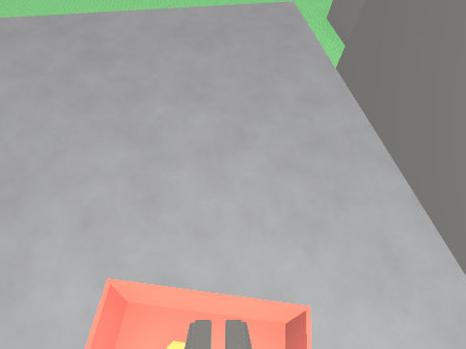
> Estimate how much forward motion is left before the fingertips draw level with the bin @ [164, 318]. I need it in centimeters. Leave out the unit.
17.2
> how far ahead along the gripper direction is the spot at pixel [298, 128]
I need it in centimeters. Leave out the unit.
37.7
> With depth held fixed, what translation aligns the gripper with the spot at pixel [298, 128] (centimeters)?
11.8 to the right, 3.4 up
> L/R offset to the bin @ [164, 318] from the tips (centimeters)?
5.6 to the left
